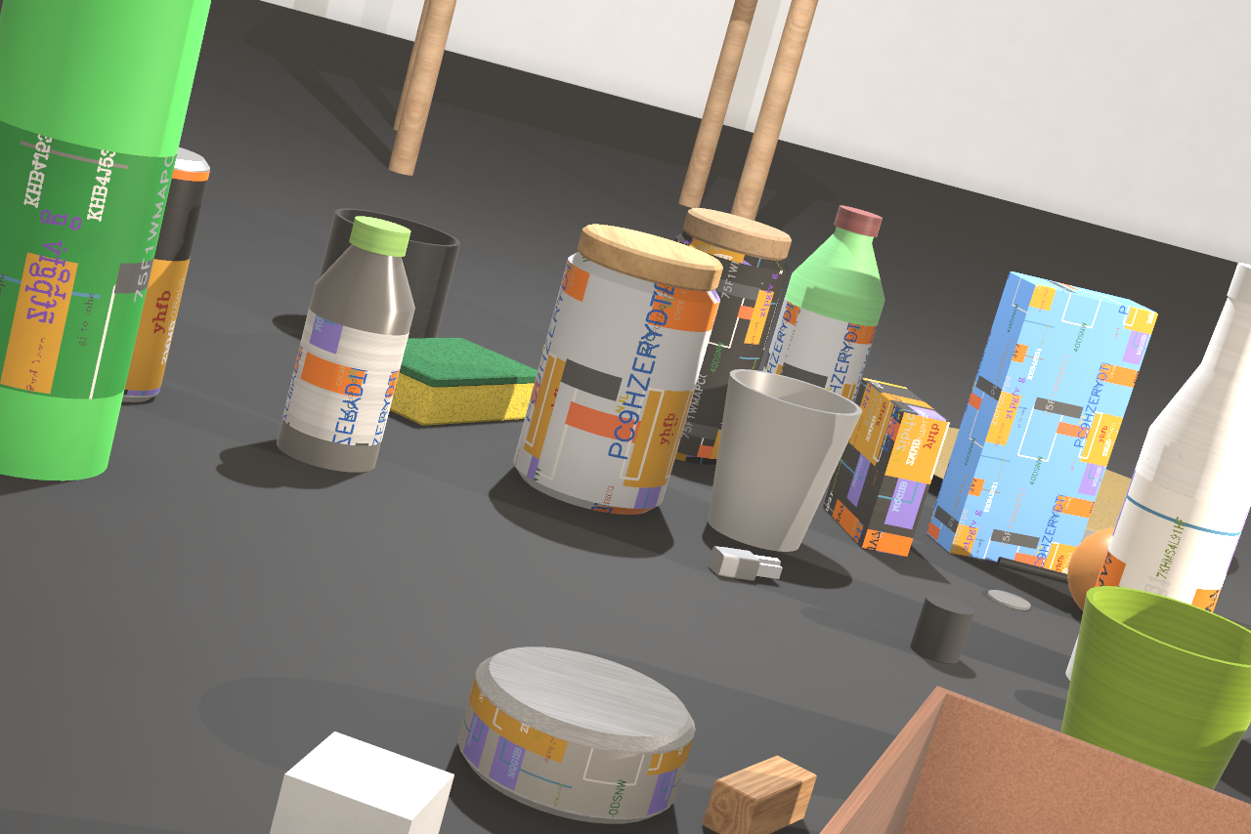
Euclidean the coin located at (1009, 600)–the box located at (886, 468) (cm): 10.4
distance from the point at (627, 471) to the cup located at (1160, 683) (cm): 37.5
the coin located at (1009, 600)-the cup located at (1160, 683) closer to camera: cup
d(the point at (1002, 406), the bottle located at (351, 353)) (cm): 41.2
depth of the bottle located at (351, 353) (cm): 105.4
